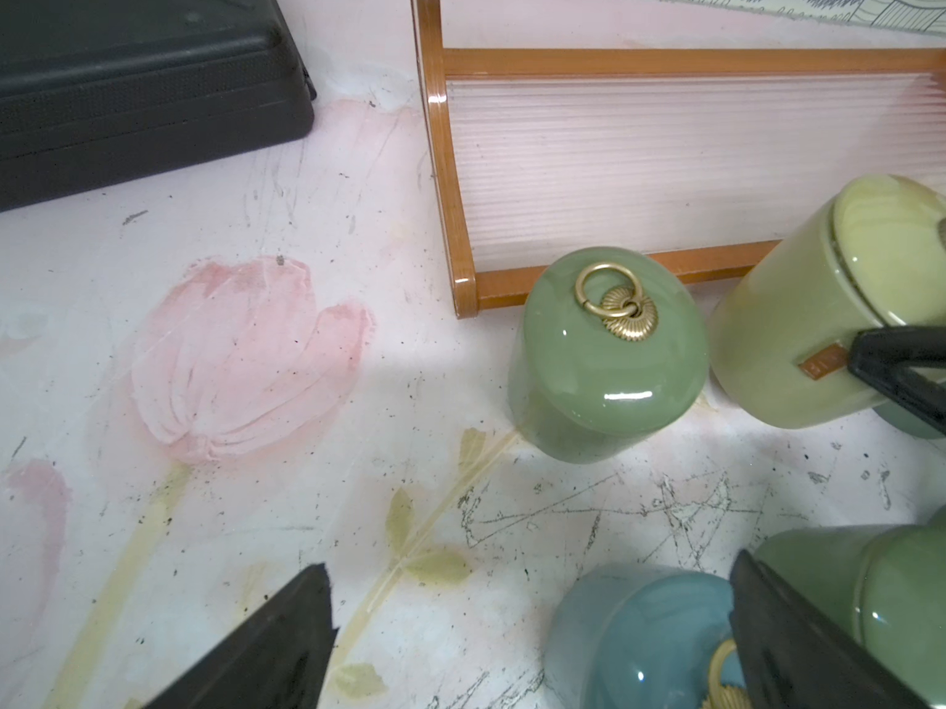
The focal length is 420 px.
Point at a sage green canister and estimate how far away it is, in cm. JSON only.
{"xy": [611, 351], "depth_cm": 14.6}
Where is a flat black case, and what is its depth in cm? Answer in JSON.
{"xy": [111, 102], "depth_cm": 20.1}
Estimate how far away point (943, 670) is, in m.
0.125
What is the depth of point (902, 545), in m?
0.146
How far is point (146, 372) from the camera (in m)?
0.203
